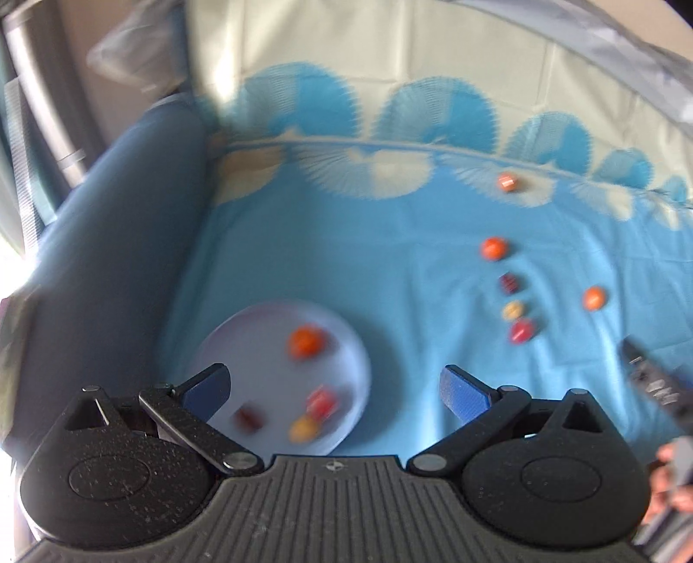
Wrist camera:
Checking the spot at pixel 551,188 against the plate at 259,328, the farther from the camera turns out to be the spot at pixel 551,188.
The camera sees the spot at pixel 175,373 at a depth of 34.0 centimetres.
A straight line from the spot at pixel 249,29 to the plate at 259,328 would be 50.5 centimetres long.
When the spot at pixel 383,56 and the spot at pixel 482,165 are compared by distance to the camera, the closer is the spot at pixel 383,56.
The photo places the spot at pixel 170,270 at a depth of 39.5 centimetres.
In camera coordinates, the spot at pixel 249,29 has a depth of 41.0 centimetres.
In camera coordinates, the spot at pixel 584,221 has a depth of 50.5 centimetres.
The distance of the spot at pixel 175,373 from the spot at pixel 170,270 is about 14.2 centimetres.
